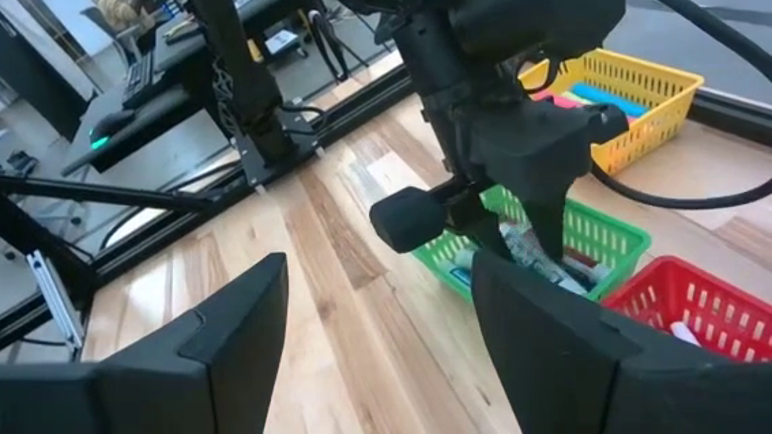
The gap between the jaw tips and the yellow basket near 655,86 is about 41.8 centimeters.
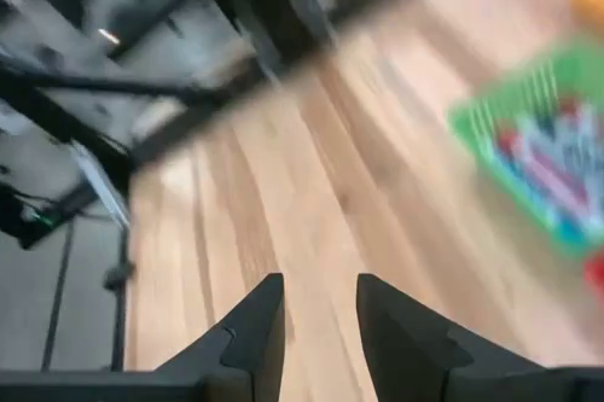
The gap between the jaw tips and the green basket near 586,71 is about 33.6 centimeters.
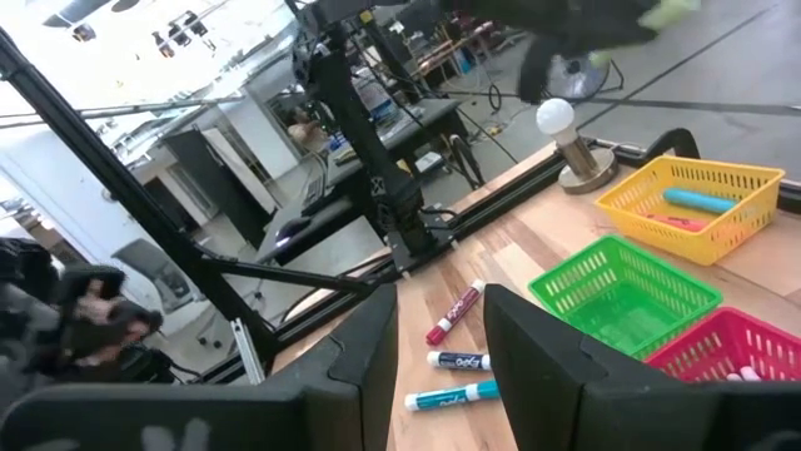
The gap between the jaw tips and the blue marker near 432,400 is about 39.4 centimeters.
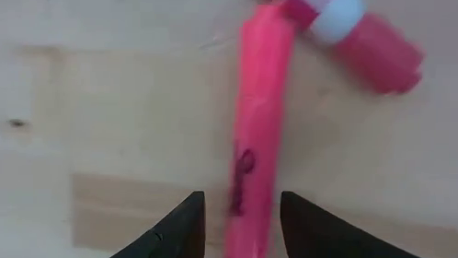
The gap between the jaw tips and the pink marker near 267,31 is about 5.8 centimeters.
